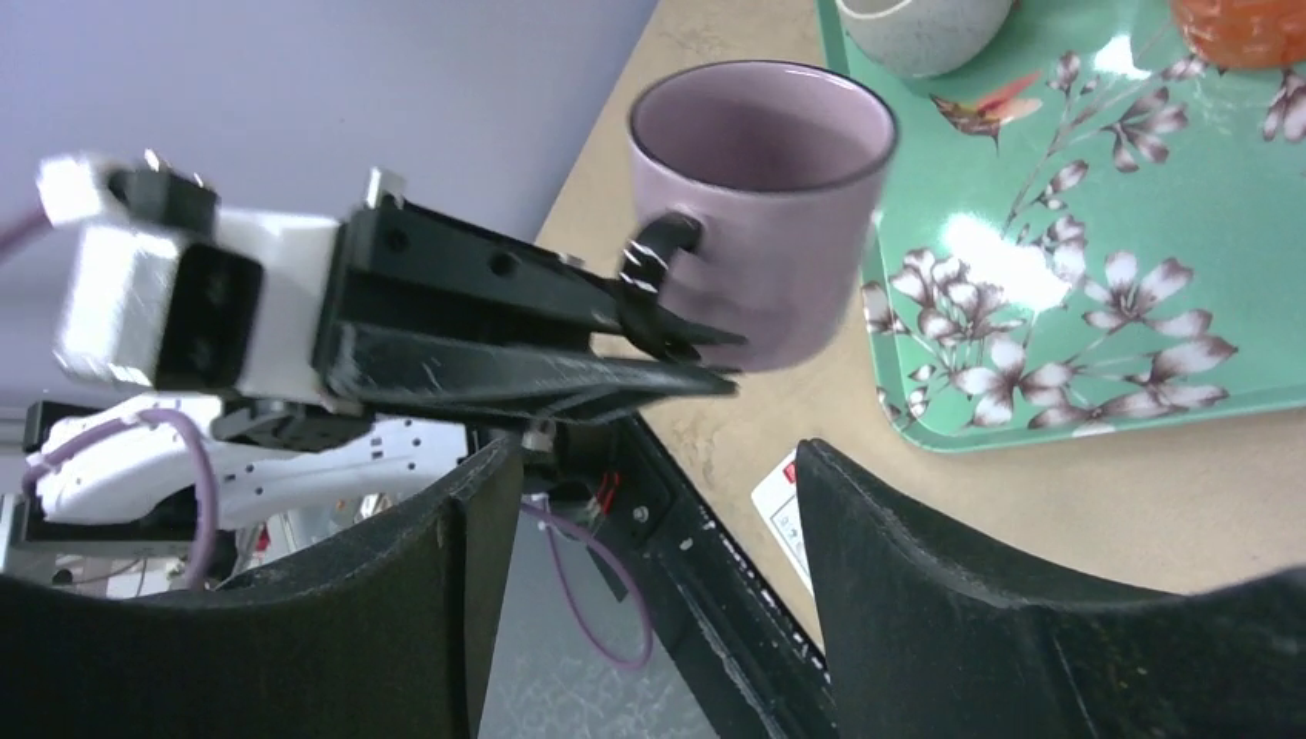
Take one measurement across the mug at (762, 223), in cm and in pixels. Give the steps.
Real span ~ 11.1 cm
Endpoints: (762, 60), (762, 371)
Span in pixels = 371 - 60 = 311 px
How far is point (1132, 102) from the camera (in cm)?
36.1
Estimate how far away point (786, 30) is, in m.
0.538
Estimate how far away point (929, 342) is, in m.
0.427
